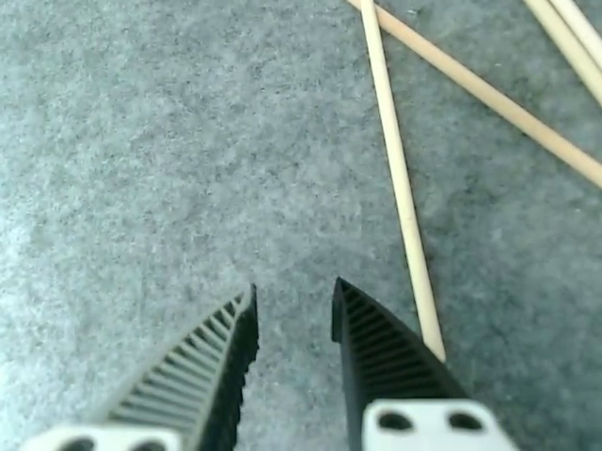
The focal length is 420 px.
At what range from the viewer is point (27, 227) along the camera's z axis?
0.561ft

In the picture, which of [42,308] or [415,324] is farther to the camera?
[42,308]

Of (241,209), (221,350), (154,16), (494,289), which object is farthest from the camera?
(154,16)

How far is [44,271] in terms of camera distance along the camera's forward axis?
0.165m

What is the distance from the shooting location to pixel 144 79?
0.178 m

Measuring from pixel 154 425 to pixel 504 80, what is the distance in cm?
15.3

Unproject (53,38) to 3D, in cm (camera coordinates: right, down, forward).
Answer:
(-11.1, -8.5, 19.1)

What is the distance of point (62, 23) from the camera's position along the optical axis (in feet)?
0.630

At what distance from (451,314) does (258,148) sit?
0.091 meters

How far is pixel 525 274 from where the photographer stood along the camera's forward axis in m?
0.137

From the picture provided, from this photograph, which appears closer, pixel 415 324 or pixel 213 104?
pixel 415 324

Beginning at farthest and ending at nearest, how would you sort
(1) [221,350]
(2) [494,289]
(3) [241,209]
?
(3) [241,209] > (2) [494,289] > (1) [221,350]

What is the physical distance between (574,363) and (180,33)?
18.9 cm

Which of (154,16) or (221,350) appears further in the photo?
(154,16)

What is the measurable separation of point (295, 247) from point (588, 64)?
11.9 cm

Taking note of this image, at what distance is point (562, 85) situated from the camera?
0.148 metres

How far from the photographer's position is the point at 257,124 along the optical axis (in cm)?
16.4

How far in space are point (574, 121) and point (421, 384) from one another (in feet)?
0.372

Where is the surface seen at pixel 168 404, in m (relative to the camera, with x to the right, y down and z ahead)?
(-0.025, 0.034, 0.082)

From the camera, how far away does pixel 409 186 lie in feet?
0.487

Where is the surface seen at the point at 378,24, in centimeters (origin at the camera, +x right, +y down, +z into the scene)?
(3.0, -7.8, 16.3)

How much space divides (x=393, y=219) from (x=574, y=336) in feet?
0.214

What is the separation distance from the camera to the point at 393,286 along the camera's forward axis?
5.61 inches
